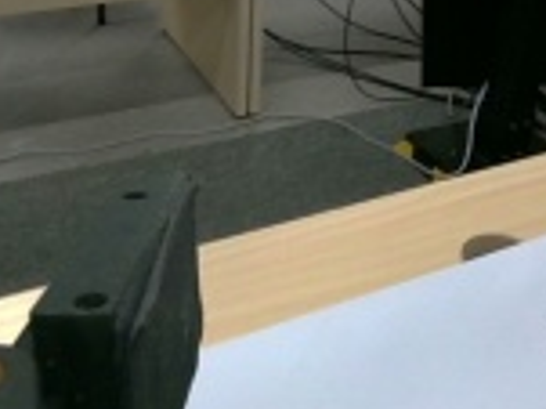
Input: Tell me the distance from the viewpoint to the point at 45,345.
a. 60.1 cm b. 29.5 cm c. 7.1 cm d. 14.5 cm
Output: c
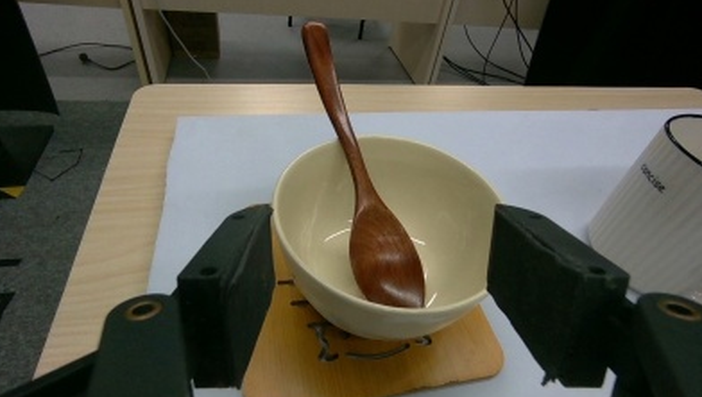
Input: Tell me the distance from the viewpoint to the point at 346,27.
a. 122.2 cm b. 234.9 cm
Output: b
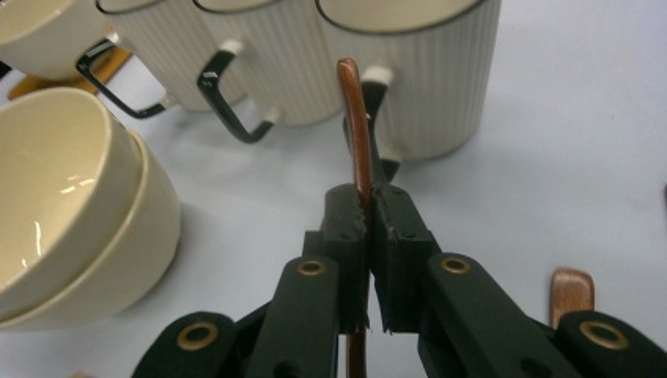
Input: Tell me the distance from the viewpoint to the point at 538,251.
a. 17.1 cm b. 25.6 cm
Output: a
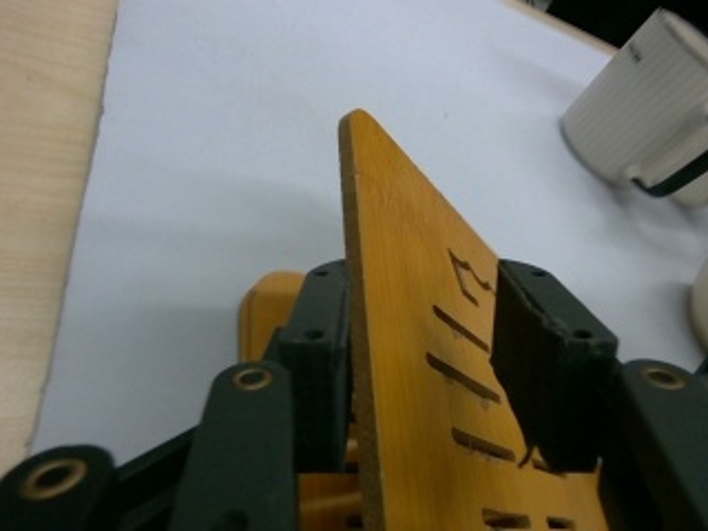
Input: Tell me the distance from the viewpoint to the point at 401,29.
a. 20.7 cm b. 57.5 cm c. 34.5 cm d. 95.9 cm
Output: c
